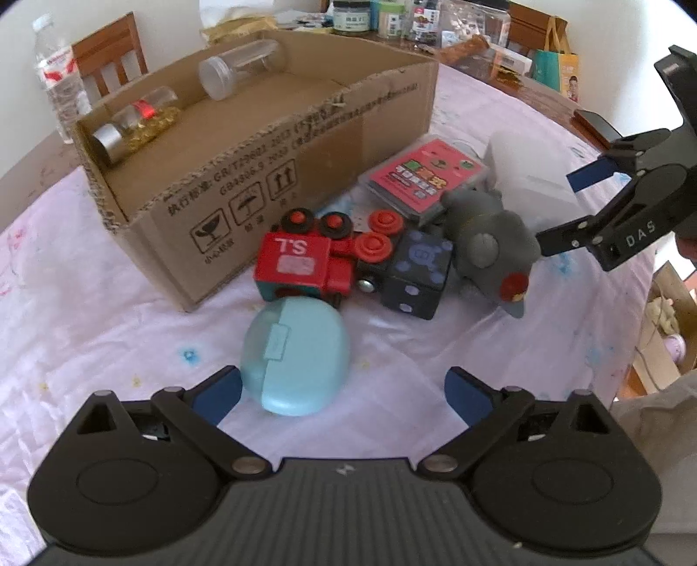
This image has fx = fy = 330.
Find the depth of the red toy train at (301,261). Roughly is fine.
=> About 0.16 meters from the camera.
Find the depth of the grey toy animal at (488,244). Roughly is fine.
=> About 0.14 meters from the camera.
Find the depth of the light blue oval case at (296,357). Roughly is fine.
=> About 0.14 meters from the camera.
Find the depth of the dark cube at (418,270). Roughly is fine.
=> About 0.15 meters from the camera.
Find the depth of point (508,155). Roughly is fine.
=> About 0.20 meters from the camera.
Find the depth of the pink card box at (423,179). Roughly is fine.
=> About 0.20 meters from the camera.
